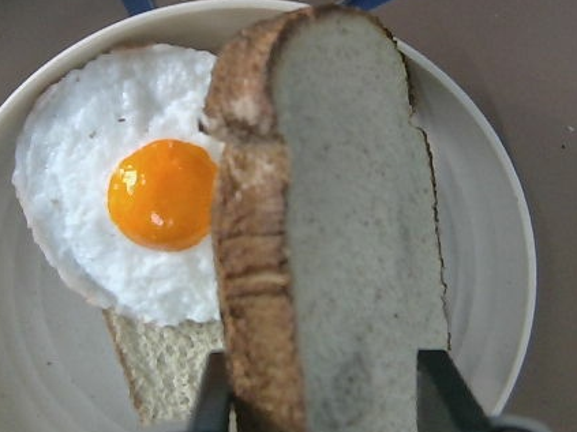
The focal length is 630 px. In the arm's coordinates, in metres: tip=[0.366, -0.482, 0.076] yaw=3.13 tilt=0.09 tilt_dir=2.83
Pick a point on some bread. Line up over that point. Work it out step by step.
Bread: at (326, 250)
Where the gripper would land: (327, 390)
Offset right in the picture ≈ -0.004 m
Offset up in the picture ≈ 0.044 m
Picture right, in the arm's axes = (cos(yaw), sin(yaw)) = (cos(3.13), sin(3.13)) = (-1.000, 0.012)
Picture up, in the arm's axes = (-sin(yaw), cos(yaw)) = (-0.012, -1.000)
Move = offset right · picture right + offset up · picture up = -0.004 · (-1.000, 0.012) + 0.044 · (-0.012, -1.000) = (0.003, -0.044) m
Target = tip + move = (0.366, -0.482) + (0.003, -0.044) = (0.369, -0.526) m
Distance to move = √(0.003² + (-0.044)²) = 0.044 m
Lined up before moving (within 0.02 m)? 0.044 ≥ 0.02, so no
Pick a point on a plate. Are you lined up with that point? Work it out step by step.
Plate: at (29, 368)
Where the gripper would land: (327, 390)
Offset right in the picture ≈ -0.095 m
Offset up in the picture ≈ -0.020 m (as if seen from straight overhead; perspective puts the point's pixel above the landing spot)
Picture right, in the arm's axes = (cos(yaw), sin(yaw)) = (cos(3.13), sin(3.13)) = (-1.000, 0.012)
Picture up, in the arm's axes = (-sin(yaw), cos(yaw)) = (-0.012, -1.000)
Move = offset right · picture right + offset up · picture up = -0.095 · (-1.000, 0.012) + (-0.020) · (-0.012, -1.000) = (0.095, 0.019) m
Target = tip + move = (0.366, -0.482) + (0.095, 0.019) = (0.461, -0.463) m
Distance to move = √(0.095² + 0.019²) = 0.097 m
Lined up (within 0.02 m)? 0.097 ≥ 0.02, so no
